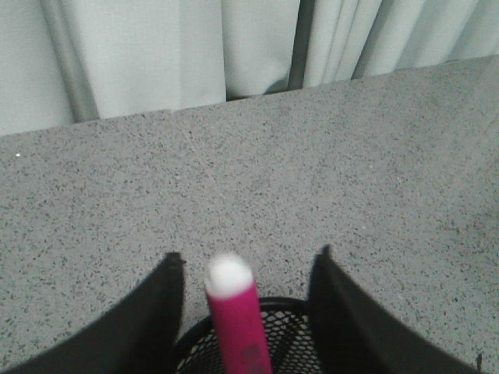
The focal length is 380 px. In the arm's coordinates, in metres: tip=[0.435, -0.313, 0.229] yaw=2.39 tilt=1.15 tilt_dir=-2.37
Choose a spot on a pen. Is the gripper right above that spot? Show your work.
Pen: at (236, 315)
Going straight down, the gripper lands at: (248, 281)
Offset right in the picture ≈ -0.003 m
Offset up in the picture ≈ -0.008 m
Picture right, in the arm's axes = (cos(yaw), sin(yaw)) = (cos(2.39), sin(2.39)) = (-0.731, 0.683)
Picture up, in the arm's axes = (-sin(yaw), cos(yaw)) = (-0.683, -0.731)
Move = offset right × picture right + offset up × picture up = -0.003 × (-0.731, 0.683) + (-0.008) × (-0.683, -0.731) = (0.008, 0.004) m
Goal = tip + move = (0.435, -0.313) + (0.008, 0.004) = (0.443, -0.309) m
Length of the move = √(0.008² + 0.004²) = 0.009 m
Lined up (within 0.02 m)? 0.009 < 0.02, so yes
